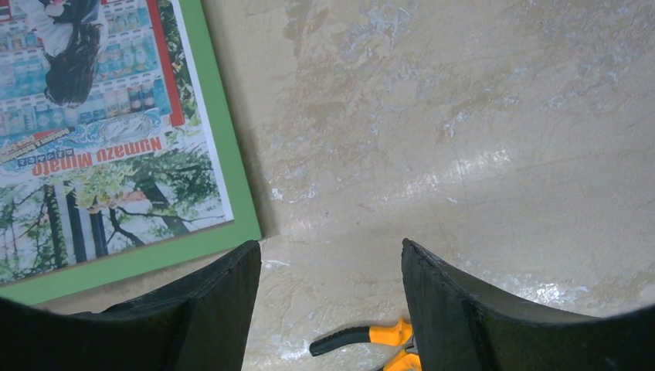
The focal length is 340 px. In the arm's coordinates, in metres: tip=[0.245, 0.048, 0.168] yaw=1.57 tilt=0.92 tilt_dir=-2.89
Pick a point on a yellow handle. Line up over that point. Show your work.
Yellow handle: at (394, 335)
Where the gripper would land: (385, 231)
Offset right in the picture ≈ 0.009 m
Offset up in the picture ≈ -0.085 m
Picture right, in the arm's axes = (cos(yaw), sin(yaw)) = (cos(1.57), sin(1.57)) = (0.001, 1.000)
Picture up, in the arm's axes = (-sin(yaw), cos(yaw)) = (-1.000, 0.001)
Move = offset right · picture right + offset up · picture up = 0.009 · (0.001, 1.000) + (-0.085) · (-1.000, 0.001) = (0.085, 0.009) m
Goal = tip + move = (0.245, 0.048) + (0.085, 0.009) = (0.330, 0.057) m
Length of the move = √(0.085² + 0.009²) = 0.085 m
Lined up before moving (within 0.02 m)? 0.085 ≥ 0.02, so no
